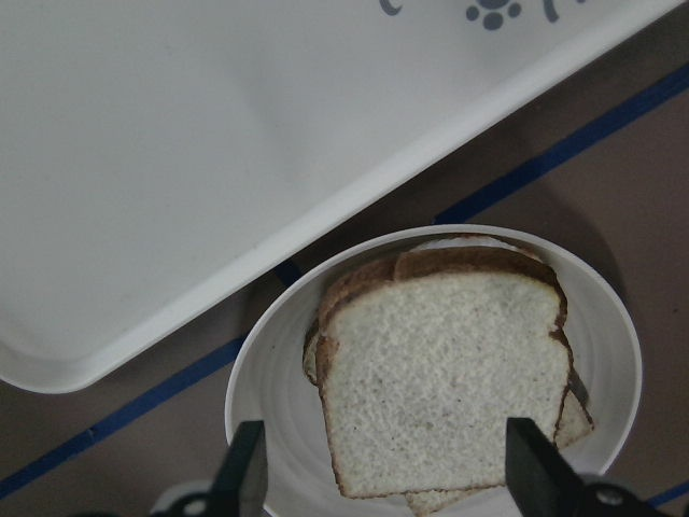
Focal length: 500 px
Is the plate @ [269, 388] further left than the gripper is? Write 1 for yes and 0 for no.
1
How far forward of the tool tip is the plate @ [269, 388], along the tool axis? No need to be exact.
approx. 8 cm
